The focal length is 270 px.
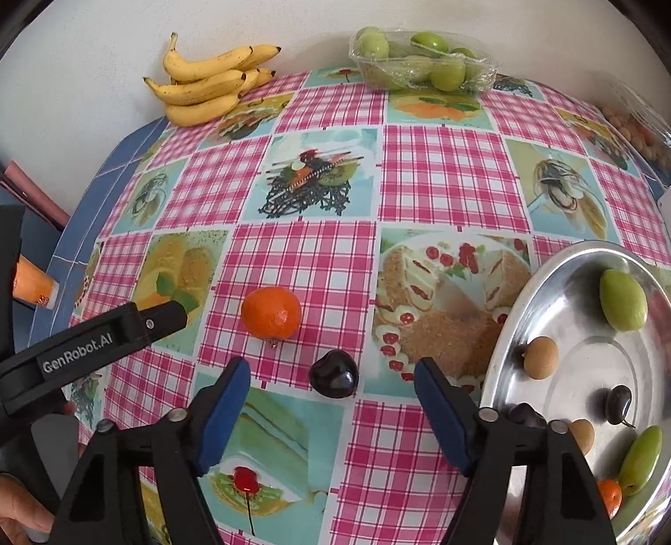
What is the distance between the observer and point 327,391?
13.7 centimetres

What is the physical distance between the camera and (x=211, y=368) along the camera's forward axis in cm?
17.3

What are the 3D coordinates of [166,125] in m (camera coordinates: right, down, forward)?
(-0.334, -0.301, 0.404)

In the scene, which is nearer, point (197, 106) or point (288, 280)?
point (288, 280)

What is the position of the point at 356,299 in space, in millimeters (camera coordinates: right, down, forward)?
(14, 17, 174)

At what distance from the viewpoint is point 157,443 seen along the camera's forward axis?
0.05m

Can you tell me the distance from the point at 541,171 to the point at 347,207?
7.54 inches

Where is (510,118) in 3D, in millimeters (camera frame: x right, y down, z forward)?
(197, -178, 220)

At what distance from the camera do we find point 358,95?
0.940 feet

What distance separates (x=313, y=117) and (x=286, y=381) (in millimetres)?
271

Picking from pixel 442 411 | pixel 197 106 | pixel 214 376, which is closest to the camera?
pixel 442 411

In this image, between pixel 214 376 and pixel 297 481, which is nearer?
pixel 297 481

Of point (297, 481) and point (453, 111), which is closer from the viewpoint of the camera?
point (297, 481)

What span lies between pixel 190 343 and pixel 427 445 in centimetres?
18.4

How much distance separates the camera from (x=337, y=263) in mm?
187

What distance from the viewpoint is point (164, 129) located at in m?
0.40

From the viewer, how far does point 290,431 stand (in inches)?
5.66

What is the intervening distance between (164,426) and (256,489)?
116mm

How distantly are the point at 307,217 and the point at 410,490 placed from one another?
20.5 centimetres

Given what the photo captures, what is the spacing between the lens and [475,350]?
0.470 feet

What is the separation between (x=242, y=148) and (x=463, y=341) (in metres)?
0.29

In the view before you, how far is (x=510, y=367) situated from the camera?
125 mm

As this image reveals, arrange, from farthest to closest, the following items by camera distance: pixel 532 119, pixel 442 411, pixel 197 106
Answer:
pixel 197 106
pixel 532 119
pixel 442 411
